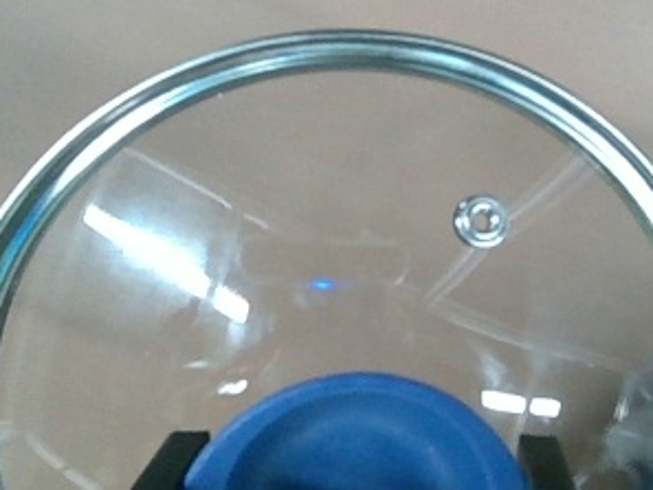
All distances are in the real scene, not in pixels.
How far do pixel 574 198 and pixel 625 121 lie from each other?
0.042 meters

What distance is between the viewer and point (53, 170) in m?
0.175

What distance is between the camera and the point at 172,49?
376mm

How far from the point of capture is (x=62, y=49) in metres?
0.383

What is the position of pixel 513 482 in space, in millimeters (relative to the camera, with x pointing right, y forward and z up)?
(31, 139, -38)

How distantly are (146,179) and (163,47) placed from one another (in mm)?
62

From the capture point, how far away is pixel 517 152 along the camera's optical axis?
348 millimetres

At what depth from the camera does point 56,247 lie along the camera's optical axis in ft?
1.117

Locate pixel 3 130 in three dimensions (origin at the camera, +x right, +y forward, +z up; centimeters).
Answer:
(-14.5, 39.7, 5.2)

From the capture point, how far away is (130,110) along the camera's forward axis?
0.172 metres

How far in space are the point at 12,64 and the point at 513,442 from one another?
0.272 meters

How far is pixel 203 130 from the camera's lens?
0.352m

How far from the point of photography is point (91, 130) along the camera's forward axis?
17.4cm

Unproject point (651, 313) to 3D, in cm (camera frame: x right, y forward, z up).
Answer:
(14.4, 36.7, -3.0)

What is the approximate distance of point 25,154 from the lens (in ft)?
1.310

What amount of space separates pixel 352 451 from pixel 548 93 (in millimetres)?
82
